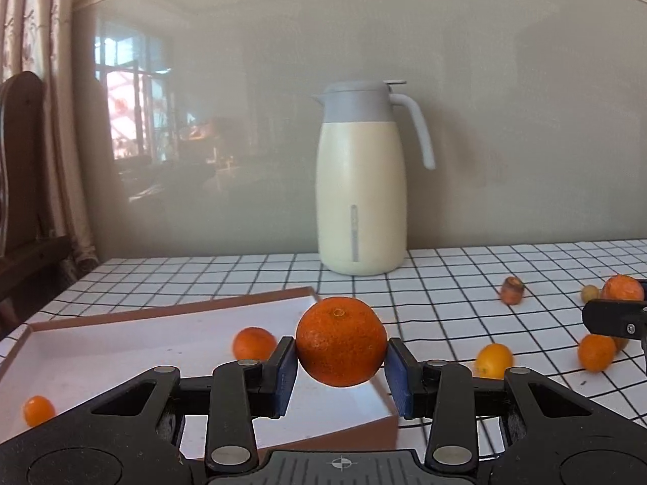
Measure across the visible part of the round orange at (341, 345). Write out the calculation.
Actual size ≈ 3.6 cm
Edge pixels: (332, 297), (350, 386)
Size in the image = √((350 - 332)² + (386 - 297)²) = 91 px
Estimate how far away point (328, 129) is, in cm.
49.7
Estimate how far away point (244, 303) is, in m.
0.381
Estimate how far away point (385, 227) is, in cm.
51.7
